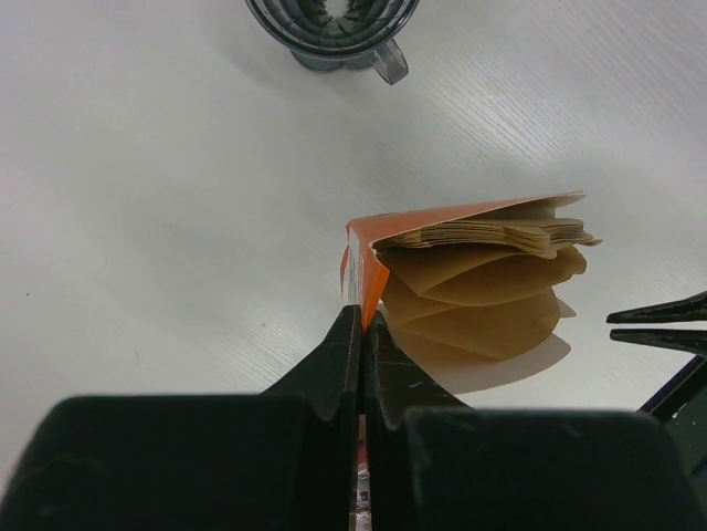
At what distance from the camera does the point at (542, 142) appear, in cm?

Roughly 33.1 cm.

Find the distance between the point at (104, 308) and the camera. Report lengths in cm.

It's 35.5 cm away.

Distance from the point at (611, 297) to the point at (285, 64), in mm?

323 mm

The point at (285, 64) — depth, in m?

Looks like 0.314 m.

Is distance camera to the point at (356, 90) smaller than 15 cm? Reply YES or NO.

NO

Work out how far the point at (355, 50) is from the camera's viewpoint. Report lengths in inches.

It's about 9.6 in away.

